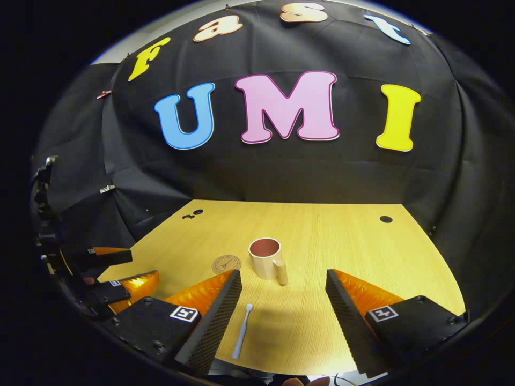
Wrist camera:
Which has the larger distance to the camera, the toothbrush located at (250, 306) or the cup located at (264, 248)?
the cup
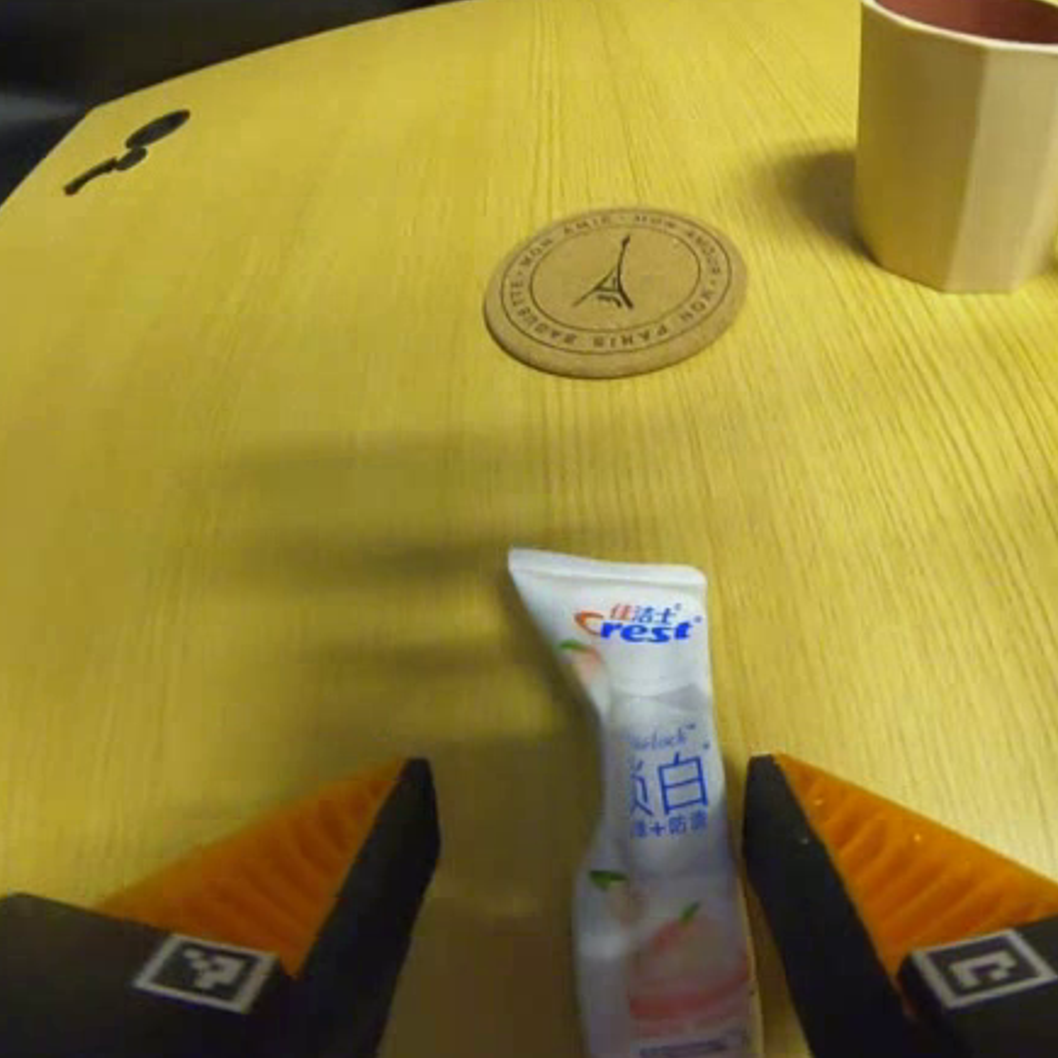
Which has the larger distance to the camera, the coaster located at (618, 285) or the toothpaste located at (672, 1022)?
the coaster
